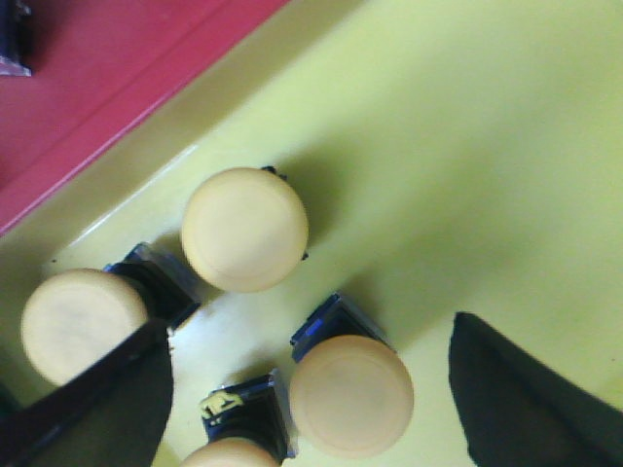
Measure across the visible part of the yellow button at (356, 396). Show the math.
True size: about 3.7 cm
Edges: (290, 396), (413, 396)
Apparent size = 413 - 290 = 123 px
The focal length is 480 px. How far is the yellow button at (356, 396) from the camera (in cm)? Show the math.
Depth = focal length * true size / apparent size = 480 * 3.7 / 123 = 14.4 cm
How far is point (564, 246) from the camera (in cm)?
21.4
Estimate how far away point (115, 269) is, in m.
0.185
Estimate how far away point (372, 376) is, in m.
0.145
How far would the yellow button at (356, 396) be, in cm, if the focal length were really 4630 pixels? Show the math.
Depth = focal length * true size / apparent size = 4630 * 3.7 / 123 = 139.3 cm
